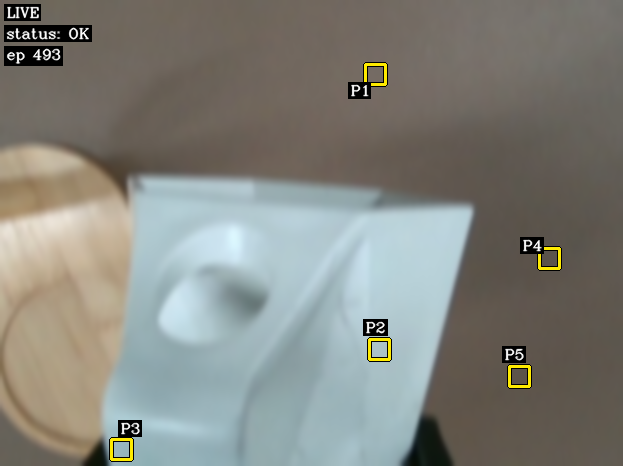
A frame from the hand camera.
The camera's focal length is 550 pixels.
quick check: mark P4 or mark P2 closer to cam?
Mark P2

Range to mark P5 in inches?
~15.8 inches

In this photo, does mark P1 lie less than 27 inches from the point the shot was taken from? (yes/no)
Yes

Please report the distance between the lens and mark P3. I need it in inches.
~3.7 inches

